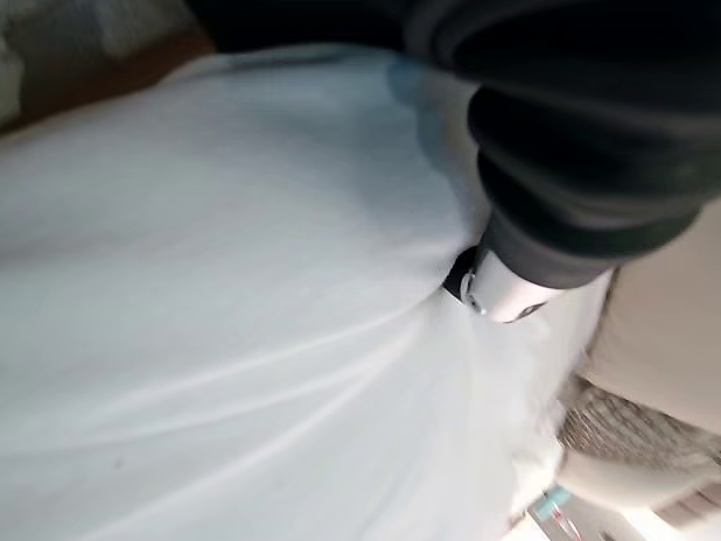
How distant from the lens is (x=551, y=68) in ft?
0.38

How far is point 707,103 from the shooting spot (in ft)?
0.32

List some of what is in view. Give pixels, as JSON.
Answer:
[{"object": "white cloth", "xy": [224, 341]}]

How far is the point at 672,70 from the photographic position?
0.309 ft

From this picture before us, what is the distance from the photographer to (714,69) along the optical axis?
89 millimetres

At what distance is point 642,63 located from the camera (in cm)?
9.8
